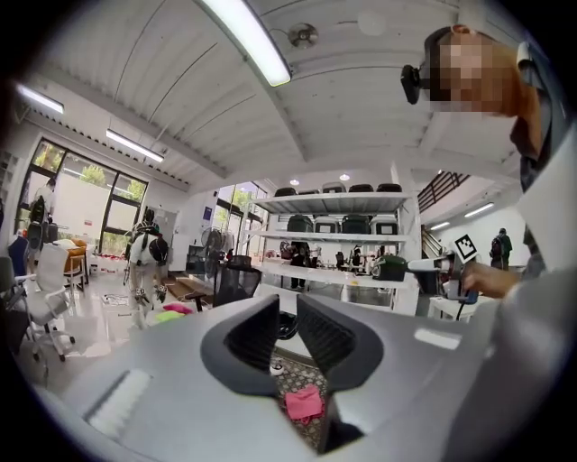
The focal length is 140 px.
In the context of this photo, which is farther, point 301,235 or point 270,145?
point 270,145

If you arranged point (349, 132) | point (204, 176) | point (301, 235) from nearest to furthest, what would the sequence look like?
1. point (301, 235)
2. point (349, 132)
3. point (204, 176)

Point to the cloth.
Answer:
[304, 403]

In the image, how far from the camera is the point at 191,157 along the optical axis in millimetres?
2075

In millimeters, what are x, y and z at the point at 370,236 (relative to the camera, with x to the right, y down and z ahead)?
(729, 82, 1121)

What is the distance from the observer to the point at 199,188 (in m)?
3.46

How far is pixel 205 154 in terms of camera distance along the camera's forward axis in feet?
7.46

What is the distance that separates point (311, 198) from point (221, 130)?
70.05 inches

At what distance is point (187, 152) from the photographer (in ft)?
6.53

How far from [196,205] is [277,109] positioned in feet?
13.75

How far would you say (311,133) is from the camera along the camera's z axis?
5.705 feet

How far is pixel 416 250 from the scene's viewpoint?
115.5 cm

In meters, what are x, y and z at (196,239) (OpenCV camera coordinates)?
(-3.127, 0.394, 3.993)

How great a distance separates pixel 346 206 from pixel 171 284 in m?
3.88

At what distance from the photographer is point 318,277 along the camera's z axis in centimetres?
124.5

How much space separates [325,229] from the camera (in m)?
1.52

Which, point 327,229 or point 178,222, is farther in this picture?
point 178,222

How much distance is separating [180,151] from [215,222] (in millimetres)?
3445
